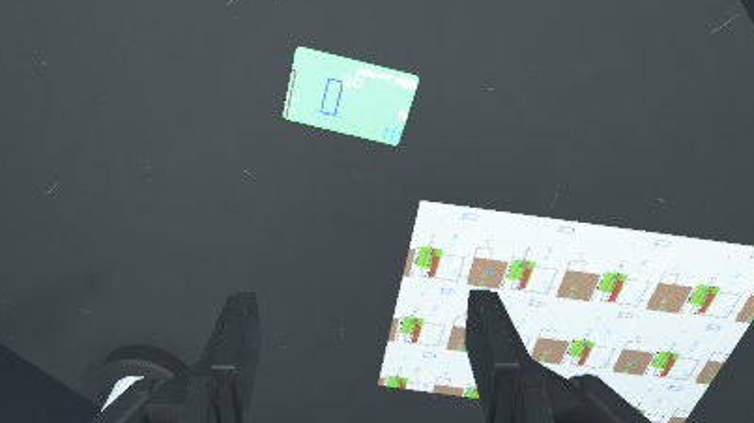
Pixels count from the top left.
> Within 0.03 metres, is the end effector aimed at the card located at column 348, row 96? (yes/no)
yes
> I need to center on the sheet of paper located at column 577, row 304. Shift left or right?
right
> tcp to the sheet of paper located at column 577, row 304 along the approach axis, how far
8.0 inches
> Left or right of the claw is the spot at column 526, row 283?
right
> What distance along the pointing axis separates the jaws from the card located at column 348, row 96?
7.9 inches
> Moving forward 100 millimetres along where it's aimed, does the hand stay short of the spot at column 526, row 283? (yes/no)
yes
